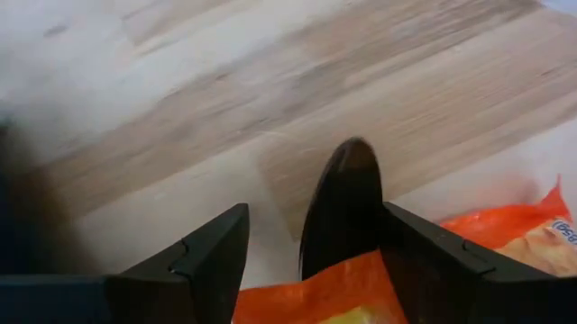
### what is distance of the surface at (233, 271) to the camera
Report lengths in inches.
3.3 in

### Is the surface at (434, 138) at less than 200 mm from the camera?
yes

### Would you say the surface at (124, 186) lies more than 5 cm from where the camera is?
yes

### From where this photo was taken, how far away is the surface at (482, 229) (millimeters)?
101 mm

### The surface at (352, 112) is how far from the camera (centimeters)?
10.9 cm

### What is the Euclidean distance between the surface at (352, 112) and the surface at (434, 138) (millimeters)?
33 mm

